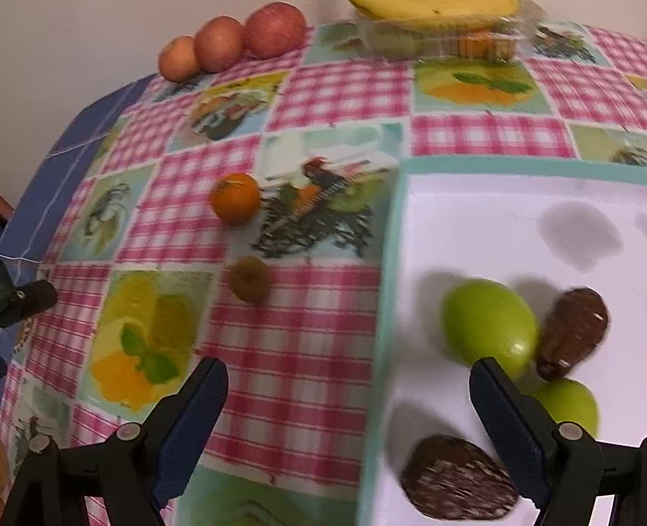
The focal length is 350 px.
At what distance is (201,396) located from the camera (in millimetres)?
89

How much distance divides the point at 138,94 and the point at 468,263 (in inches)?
22.39

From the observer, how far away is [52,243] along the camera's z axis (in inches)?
12.92

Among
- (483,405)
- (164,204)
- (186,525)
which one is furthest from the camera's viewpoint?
(164,204)

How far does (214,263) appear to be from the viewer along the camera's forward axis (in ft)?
0.762

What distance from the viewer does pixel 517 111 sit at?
21.7 cm

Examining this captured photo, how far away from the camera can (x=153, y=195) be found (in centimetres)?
29.6

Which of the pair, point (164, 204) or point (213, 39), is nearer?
point (164, 204)

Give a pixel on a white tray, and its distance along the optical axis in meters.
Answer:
[561,196], 0.178 meters

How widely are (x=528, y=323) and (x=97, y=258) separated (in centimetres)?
34.3

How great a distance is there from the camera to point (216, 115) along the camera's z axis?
0.326 m

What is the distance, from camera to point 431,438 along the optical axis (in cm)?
12.2

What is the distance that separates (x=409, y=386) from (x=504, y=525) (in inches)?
3.48

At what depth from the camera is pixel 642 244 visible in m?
0.146

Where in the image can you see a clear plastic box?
[449, 37]

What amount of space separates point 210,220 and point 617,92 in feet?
1.268

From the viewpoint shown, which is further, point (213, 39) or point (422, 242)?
point (213, 39)

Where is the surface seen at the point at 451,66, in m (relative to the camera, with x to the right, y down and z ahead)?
(0.118, -0.188, 0.271)

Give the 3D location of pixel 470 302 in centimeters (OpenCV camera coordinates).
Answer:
(6.2, 1.7, 13.5)

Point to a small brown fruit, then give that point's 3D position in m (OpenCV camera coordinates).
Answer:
(249,278), at (-0.042, 0.009, 0.194)
